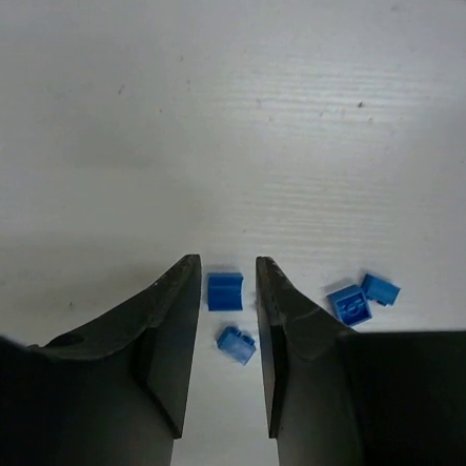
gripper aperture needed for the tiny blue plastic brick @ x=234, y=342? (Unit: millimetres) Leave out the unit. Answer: 12
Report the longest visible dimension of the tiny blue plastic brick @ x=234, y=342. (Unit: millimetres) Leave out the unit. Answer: 18
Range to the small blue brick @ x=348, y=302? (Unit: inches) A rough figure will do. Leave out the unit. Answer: 8
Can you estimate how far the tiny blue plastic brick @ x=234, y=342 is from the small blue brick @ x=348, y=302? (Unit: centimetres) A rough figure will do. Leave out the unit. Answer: 6
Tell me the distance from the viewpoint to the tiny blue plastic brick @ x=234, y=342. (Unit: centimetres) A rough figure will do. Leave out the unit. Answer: 19
